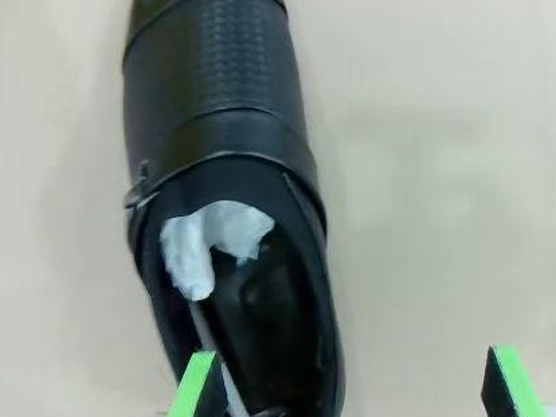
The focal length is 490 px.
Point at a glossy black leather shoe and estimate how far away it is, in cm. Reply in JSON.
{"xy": [215, 124], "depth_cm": 16.6}
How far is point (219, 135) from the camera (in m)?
0.163
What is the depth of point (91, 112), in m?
0.234
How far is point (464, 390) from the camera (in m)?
0.271
